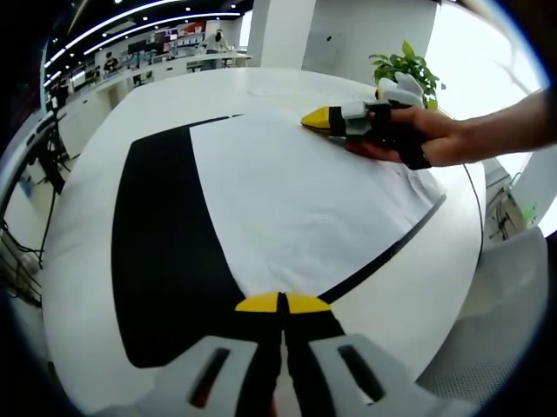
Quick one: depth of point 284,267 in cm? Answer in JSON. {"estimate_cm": 13.5}
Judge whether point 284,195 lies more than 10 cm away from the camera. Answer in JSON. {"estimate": true}
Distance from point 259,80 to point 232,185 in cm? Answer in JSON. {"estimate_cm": 55.7}
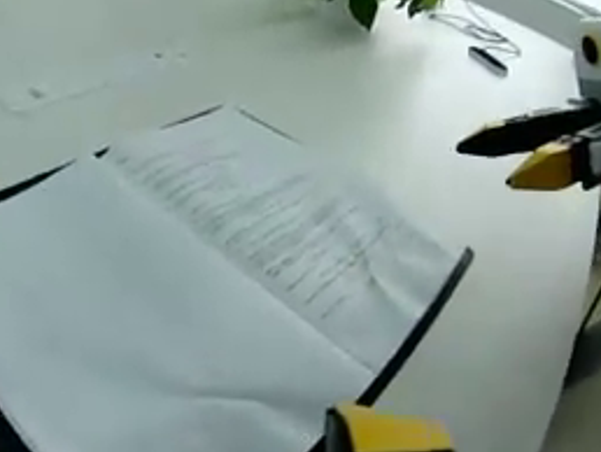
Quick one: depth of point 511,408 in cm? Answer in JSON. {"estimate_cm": 32.3}
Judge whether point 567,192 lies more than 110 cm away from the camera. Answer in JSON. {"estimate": false}
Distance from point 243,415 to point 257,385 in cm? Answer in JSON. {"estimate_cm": 2.3}
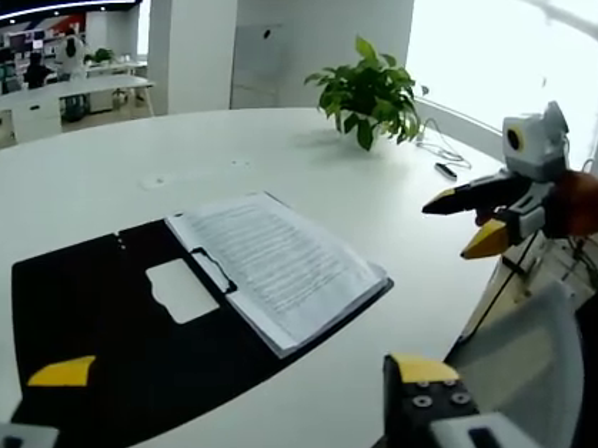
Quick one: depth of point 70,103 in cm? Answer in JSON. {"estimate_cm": 321.5}
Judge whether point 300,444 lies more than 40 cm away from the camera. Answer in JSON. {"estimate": false}
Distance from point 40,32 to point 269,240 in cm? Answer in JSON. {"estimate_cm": 527.1}
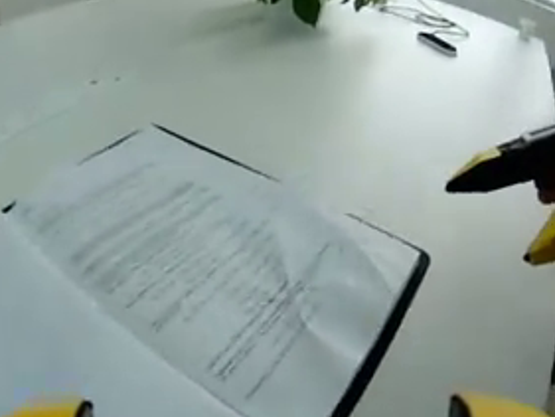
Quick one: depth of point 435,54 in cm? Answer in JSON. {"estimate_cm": 83.4}
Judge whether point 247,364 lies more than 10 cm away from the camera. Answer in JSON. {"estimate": true}
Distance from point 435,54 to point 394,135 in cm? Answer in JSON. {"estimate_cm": 47.7}
